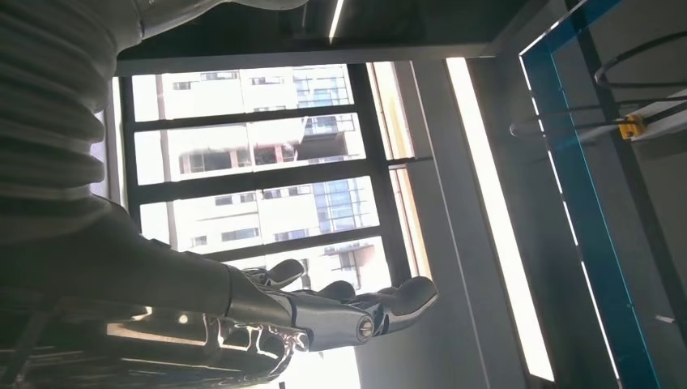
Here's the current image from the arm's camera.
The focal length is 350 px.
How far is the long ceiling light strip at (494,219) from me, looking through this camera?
About 1980 mm.

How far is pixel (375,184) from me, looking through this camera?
About 2999 mm.

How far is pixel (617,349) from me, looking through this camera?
About 1411 mm.

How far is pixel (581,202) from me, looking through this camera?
About 1503 mm.

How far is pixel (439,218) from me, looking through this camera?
About 2961 mm.

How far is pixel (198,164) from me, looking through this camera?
About 2781 mm.

